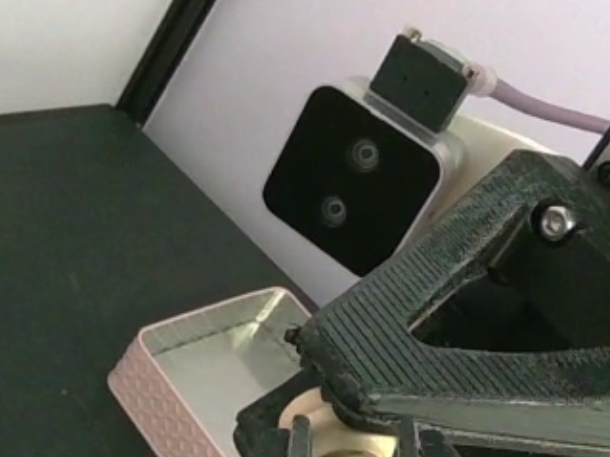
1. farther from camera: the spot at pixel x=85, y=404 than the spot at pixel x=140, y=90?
no
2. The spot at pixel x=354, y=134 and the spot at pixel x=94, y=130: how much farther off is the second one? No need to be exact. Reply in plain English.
The difference in camera distance, the spot at pixel x=94, y=130 minus the spot at pixel x=354, y=134, is 0.58 meters.
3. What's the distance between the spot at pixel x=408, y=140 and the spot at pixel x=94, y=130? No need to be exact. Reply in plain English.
The direct distance between the spot at pixel x=408, y=140 and the spot at pixel x=94, y=130 works out to 0.64 meters.
